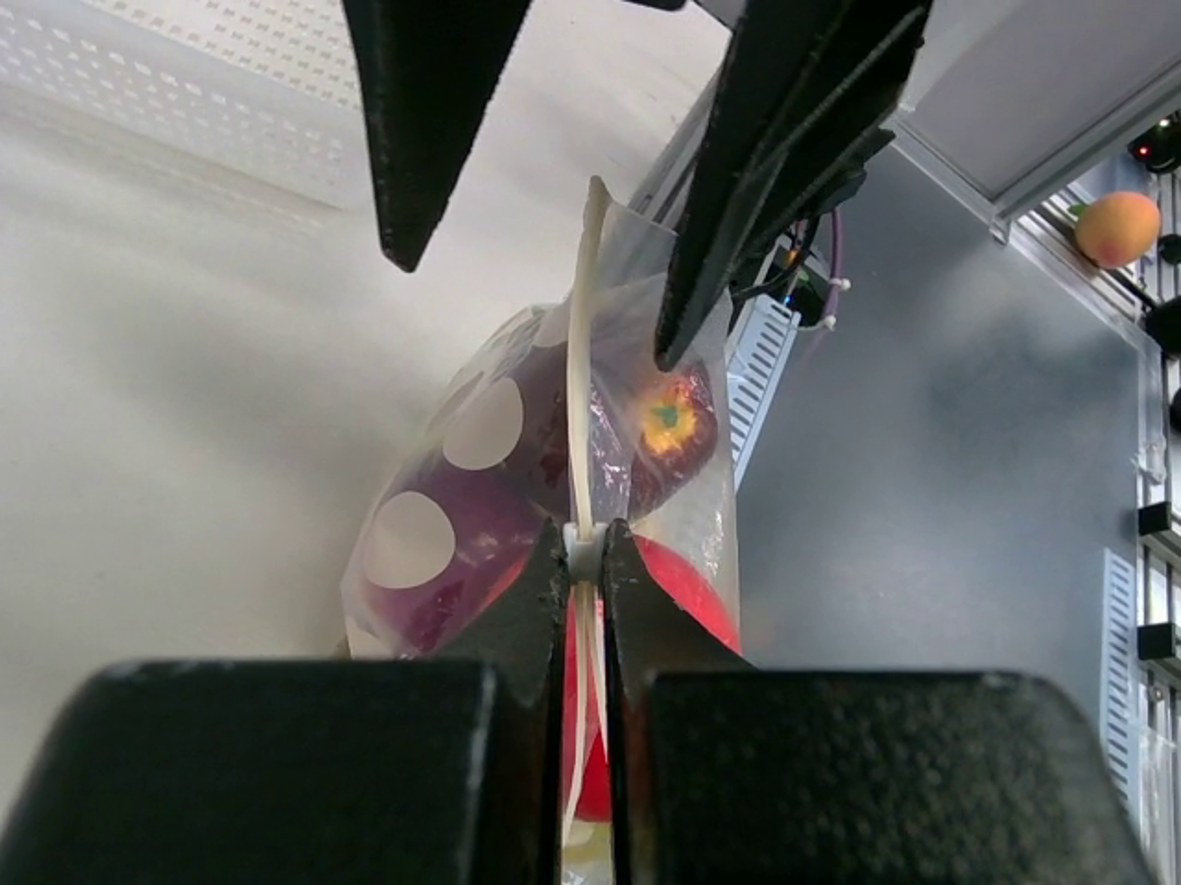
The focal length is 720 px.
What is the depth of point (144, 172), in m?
0.376
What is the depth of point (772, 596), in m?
0.445
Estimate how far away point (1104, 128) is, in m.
0.652
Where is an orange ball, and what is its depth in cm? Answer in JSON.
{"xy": [1117, 229], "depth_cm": 75.8}
